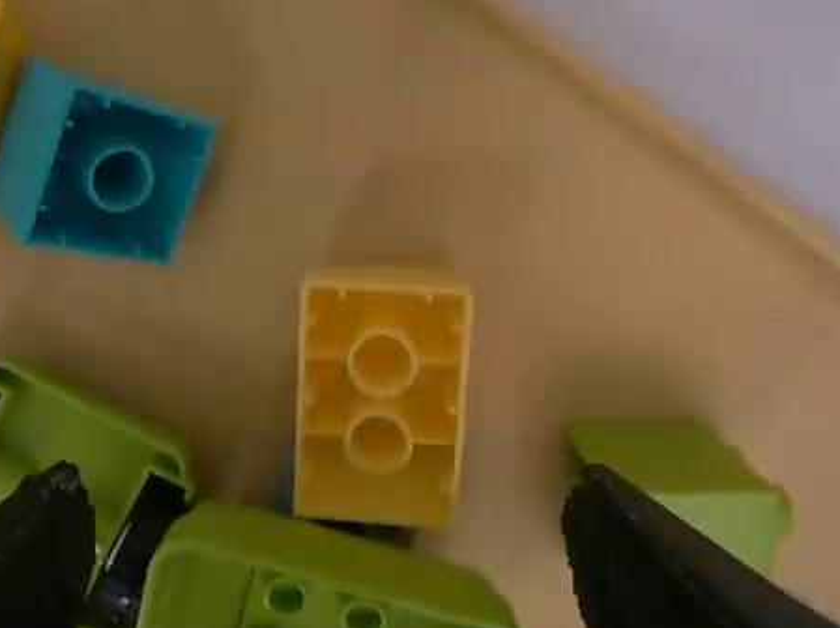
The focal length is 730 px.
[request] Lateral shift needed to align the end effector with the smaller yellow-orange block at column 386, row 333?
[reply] Right by 12 mm
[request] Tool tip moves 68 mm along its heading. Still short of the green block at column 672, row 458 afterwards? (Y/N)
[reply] N
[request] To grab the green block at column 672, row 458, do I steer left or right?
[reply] Right
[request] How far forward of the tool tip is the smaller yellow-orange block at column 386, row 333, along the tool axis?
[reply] About 48 mm
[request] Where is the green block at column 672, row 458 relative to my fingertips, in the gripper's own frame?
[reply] Right by 68 mm; down by 28 mm; forward by 39 mm
